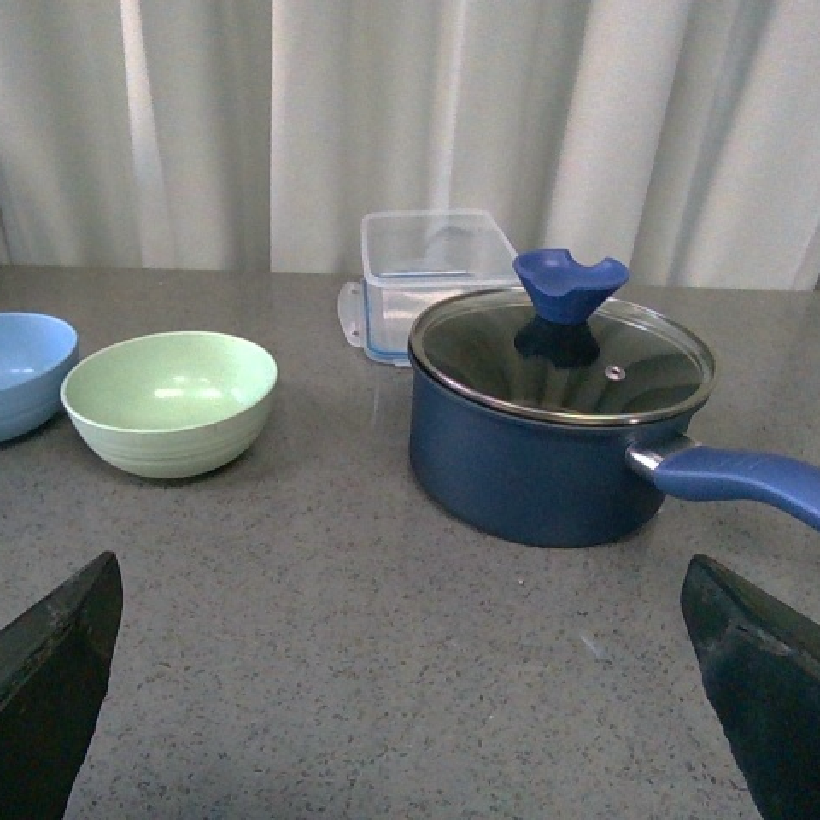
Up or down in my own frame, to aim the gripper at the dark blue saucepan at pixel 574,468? Go down.
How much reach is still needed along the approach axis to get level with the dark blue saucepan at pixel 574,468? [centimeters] That'd be 21.3 centimeters.
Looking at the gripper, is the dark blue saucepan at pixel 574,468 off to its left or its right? I'd say right.
